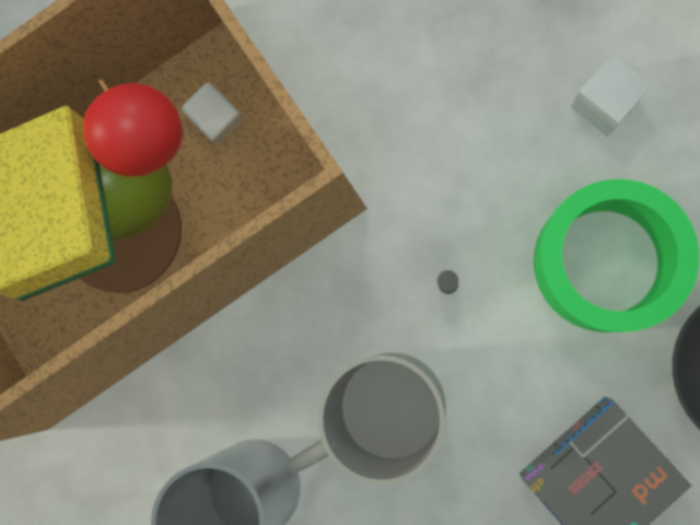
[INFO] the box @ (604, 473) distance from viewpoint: 46.4 cm.
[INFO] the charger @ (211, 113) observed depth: 54.1 cm.
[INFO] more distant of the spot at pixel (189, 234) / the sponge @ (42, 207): The spot at pixel (189, 234).
